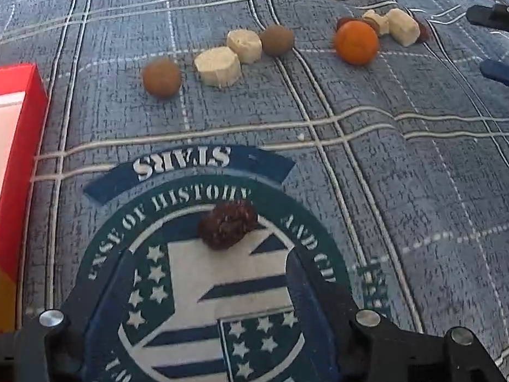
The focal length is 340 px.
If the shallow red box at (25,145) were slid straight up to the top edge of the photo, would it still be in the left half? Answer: Yes.
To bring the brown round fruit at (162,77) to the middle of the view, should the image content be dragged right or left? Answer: Right.
